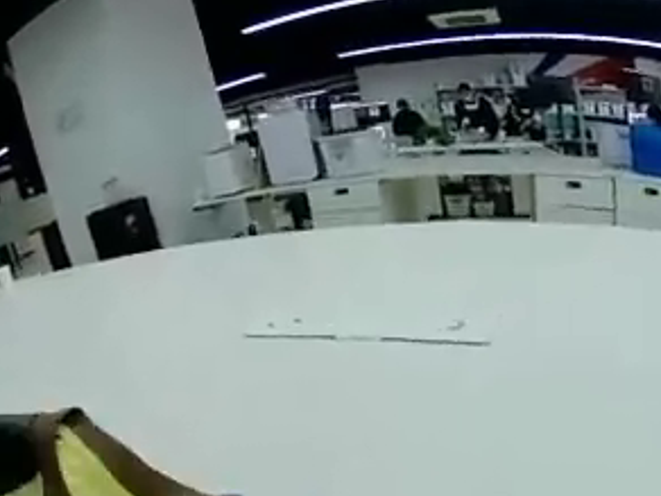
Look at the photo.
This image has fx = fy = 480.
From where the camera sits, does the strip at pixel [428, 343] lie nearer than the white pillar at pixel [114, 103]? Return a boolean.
True
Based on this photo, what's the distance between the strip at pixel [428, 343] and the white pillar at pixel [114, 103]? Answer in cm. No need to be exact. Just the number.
277
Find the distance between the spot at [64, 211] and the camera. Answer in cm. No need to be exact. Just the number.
294
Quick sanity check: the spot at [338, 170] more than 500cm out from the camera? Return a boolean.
False
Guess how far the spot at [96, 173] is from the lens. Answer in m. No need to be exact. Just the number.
2.79
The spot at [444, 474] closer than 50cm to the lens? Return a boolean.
True
